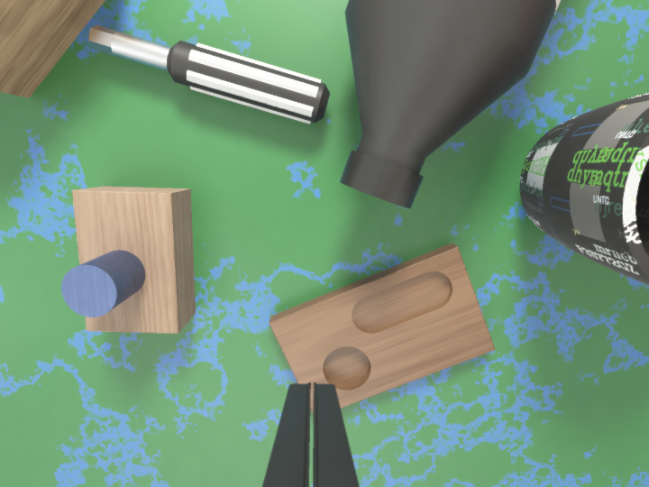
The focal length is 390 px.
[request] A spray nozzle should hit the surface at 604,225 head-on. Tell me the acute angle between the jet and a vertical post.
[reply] 90 degrees.
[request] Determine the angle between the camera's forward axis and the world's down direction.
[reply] 12 degrees.
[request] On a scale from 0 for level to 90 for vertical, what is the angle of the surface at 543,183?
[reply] 85 degrees.
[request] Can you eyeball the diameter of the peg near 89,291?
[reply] 2 centimeters.
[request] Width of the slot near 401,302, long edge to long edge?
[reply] 2 centimeters.
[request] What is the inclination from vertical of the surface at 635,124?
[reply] 0 degrees.
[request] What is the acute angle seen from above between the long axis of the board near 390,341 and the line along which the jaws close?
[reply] 24 degrees.
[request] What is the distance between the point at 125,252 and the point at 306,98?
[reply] 10 centimeters.
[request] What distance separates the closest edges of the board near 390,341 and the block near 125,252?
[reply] 4 centimeters.
